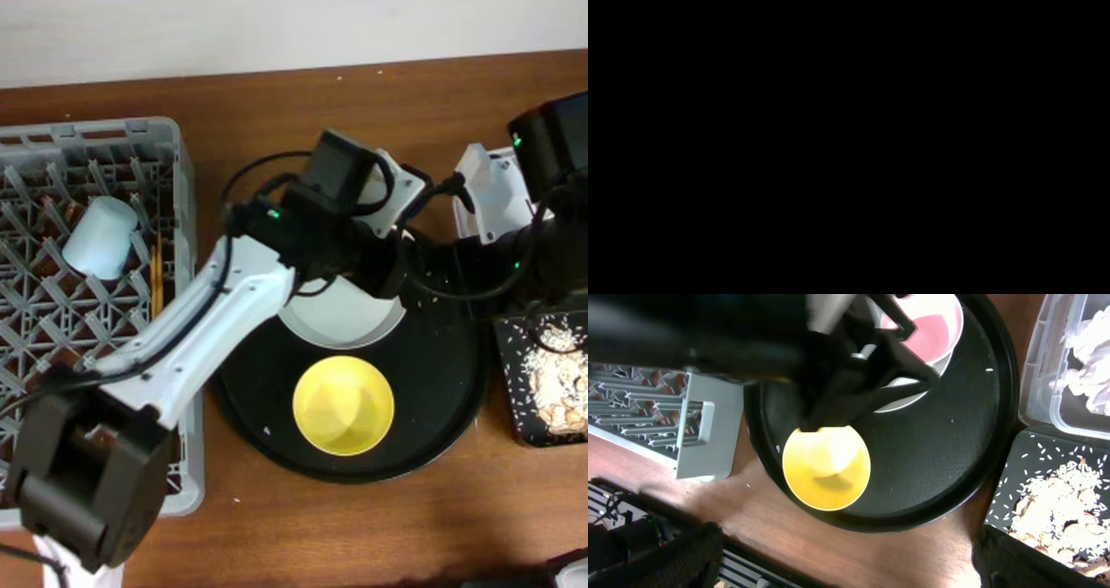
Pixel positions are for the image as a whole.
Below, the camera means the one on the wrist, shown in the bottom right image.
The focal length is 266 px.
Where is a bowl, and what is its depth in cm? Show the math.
Position in the image: (826, 467)
Edges: (784, 471), (870, 466)
Apparent size = √((870 - 784)² + (471 - 466)²) = 86 px
True size ≈ 11.4 cm
Distance from the camera = focal length · true size / apparent size = 266 · 11.4 / 86 = 35.3 cm
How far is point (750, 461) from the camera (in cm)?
43.3
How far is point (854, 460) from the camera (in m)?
0.38
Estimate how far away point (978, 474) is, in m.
0.33
